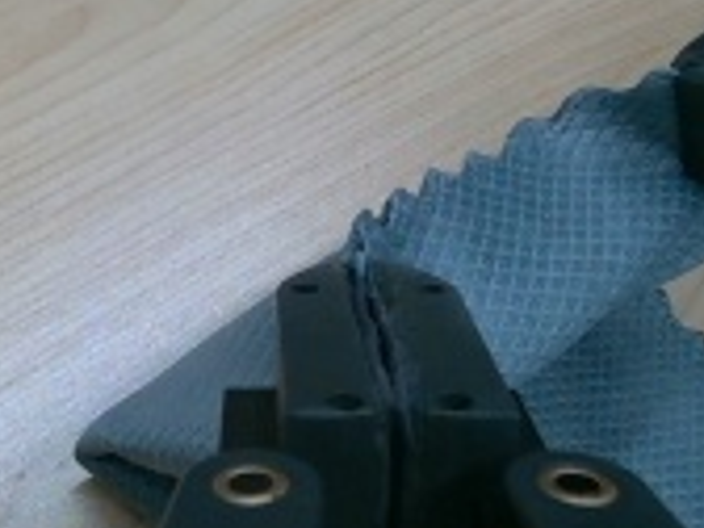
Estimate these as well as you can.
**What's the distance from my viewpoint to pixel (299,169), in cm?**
Around 20.9 centimeters.

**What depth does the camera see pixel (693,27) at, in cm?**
Around 28.6 centimeters.

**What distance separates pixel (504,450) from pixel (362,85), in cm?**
Around 16.5 centimeters.

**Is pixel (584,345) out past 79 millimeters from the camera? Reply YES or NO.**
YES.

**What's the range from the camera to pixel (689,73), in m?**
Around 0.150 meters.

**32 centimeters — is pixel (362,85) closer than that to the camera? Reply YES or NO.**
YES.

